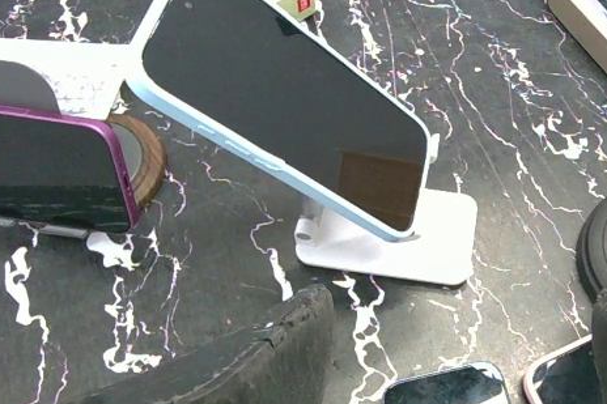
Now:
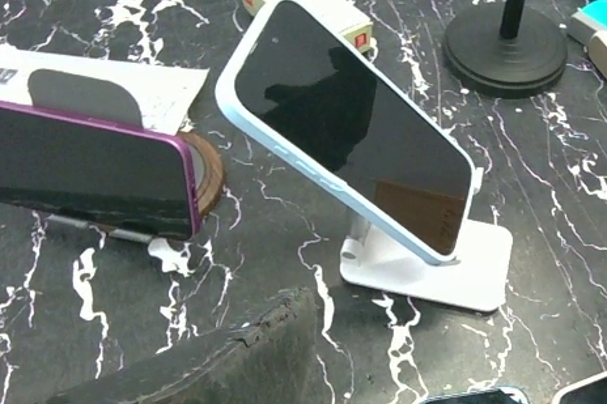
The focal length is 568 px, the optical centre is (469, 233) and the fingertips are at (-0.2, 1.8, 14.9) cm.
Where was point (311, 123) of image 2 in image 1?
[240, 97]
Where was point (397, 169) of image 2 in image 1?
[346, 142]
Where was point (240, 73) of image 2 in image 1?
[147, 46]
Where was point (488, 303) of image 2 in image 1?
[455, 277]
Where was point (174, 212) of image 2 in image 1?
[117, 201]
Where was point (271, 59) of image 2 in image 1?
[185, 28]
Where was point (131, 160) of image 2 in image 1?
[53, 149]
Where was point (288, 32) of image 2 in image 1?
out of view
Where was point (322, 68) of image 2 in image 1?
[248, 35]
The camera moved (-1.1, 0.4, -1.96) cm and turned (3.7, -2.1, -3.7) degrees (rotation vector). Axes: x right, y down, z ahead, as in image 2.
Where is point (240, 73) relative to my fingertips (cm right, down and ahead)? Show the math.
Same point in image 1: (147, 46)
Lens distortion: small
With the camera's turn undone = (147, 46) rotated by (-3.7, 2.1, 3.7) degrees = (191, 70)
Disparity in x = 191 − 240 = -49 px
Pixels from centre = 191 − 469 = -278 px
Depth = (focal length × move right − pixels from centre × move ahead) / disparity = (568 × (-1.1) − (-278) × (-1.96)) / (-49) = (-624.8 − 544.88) / (-49) = -1169.68 / (-49) = 23.9 cm
Right of the camera ≈ -9.8 cm
Down from the camera ≈ -6.8 cm
Offset = (right, down, depth) − fingertips = (-9.8, -6.8, 23.9) − (-0.2, 1.8, 14.9) = (-9.6, -8.6, 9.0) cm
Would the fingertips close on that exact spot? no
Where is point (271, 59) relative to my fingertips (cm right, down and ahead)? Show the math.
Same point in image 1: (185, 28)
Lens distortion: small
With the camera's turn undone = (185, 28) rotated by (-3.7, 2.1, 3.7) degrees = (228, 55)
Disparity in x = 228 − 271 = -43 px
Pixels from centre = 228 − 469 = -241 px
Depth = (focal length × move right − pixels from centre × move ahead) / disparity = (568 × (-1.1) − (-241) × (-1.96)) / (-43) = (-624.8 − 472.36) / (-43) = -1097.16 / (-43) = 25.5 cm
Right of the camera = (x − centre x) × depth / focal length = (271 − 469) × 25.5 / 568 = -8.9 cm
Down from the camera = (y − centre y) × depth / focal length = (59 − 233) × 25.5 / 568 = -7.8 cm
Offset = (right, down, depth) − fingertips = (-8.9, -7.8, 25.5) − (-0.2, 1.8, 14.9) = (-8.7, -9.6, 10.6) cm
Would the fingertips close on that exact spot? no
